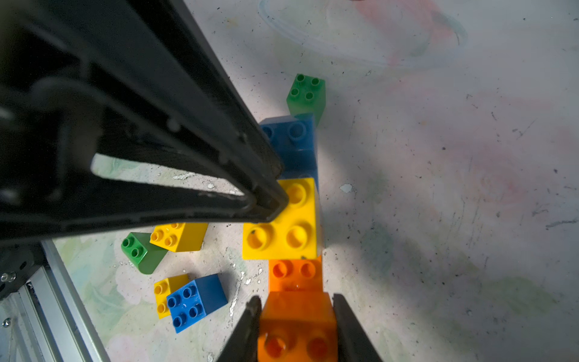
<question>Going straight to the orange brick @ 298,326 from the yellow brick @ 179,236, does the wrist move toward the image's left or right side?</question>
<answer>Right</answer>
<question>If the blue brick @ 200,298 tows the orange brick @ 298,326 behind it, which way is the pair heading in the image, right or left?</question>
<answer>Left</answer>
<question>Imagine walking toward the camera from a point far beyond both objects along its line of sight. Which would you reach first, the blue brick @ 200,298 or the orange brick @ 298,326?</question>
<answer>The blue brick</answer>
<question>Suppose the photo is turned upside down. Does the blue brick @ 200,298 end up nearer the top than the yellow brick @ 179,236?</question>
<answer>Yes</answer>
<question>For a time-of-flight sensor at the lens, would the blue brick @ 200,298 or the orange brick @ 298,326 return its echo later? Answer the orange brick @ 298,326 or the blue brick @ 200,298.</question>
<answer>The blue brick</answer>
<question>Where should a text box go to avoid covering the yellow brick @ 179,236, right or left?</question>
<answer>Right</answer>
